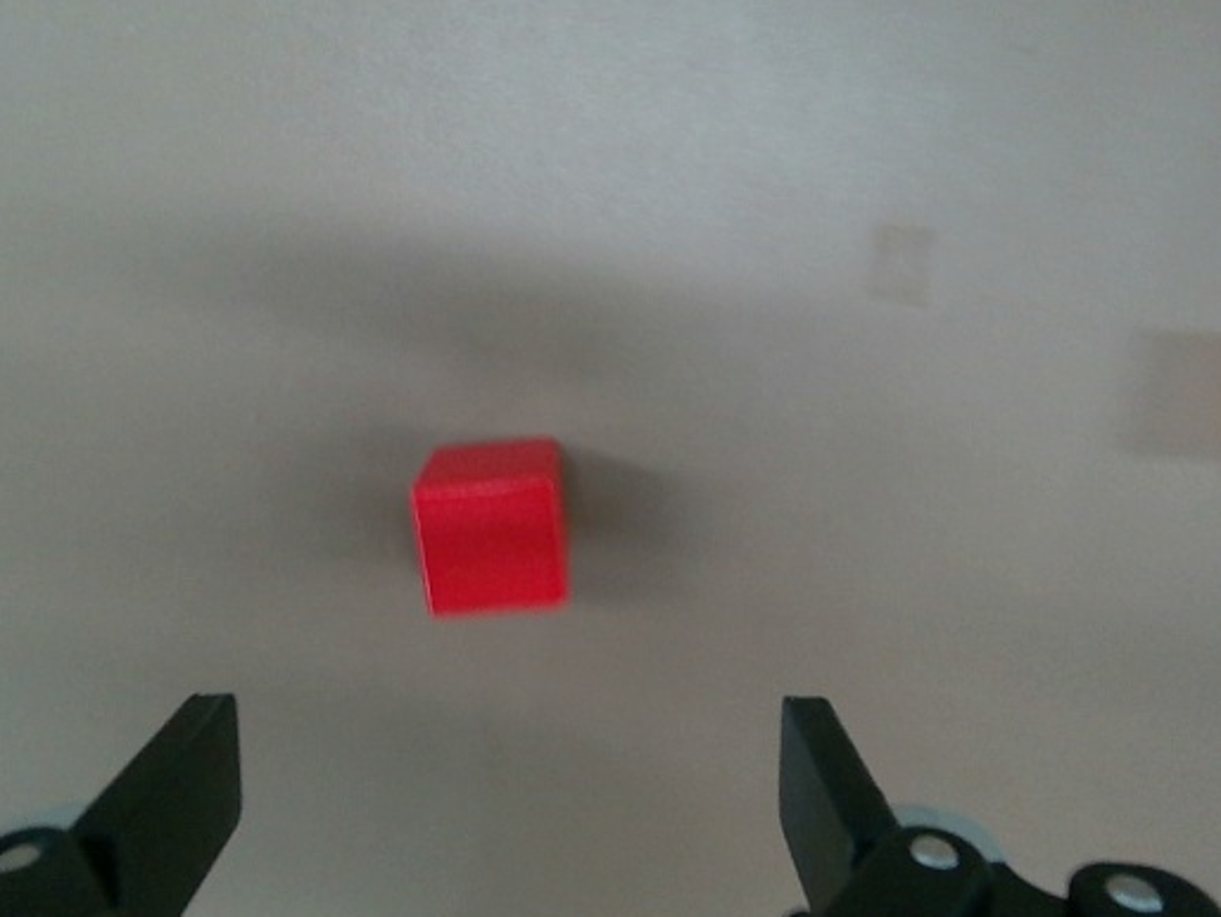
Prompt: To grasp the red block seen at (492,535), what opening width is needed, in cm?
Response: 4.9cm.

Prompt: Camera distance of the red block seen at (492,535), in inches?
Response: 12.1in.

